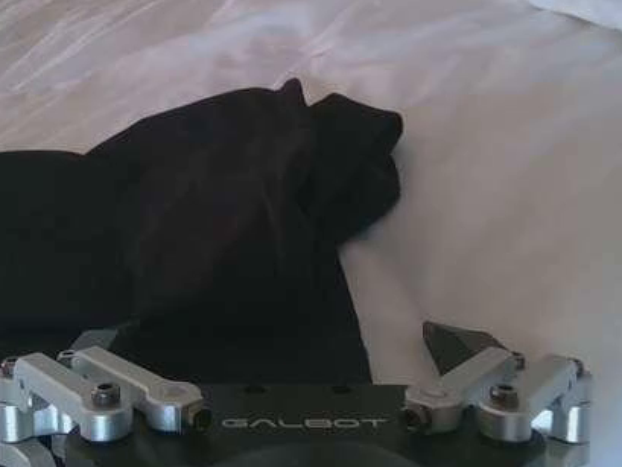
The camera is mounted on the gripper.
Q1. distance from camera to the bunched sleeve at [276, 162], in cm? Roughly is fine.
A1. 26

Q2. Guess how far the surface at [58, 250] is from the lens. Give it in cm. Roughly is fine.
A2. 26

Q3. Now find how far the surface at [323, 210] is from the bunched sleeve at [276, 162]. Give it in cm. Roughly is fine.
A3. 3

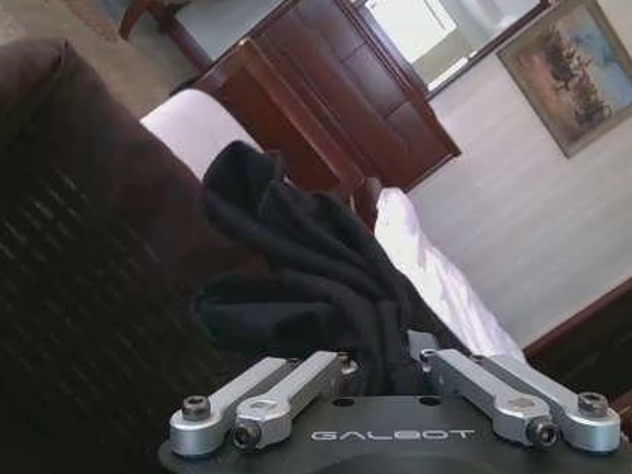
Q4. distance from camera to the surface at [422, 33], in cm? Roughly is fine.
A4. 327

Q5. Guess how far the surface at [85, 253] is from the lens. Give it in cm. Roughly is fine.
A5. 36

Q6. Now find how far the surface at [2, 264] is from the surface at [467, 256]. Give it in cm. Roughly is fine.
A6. 364

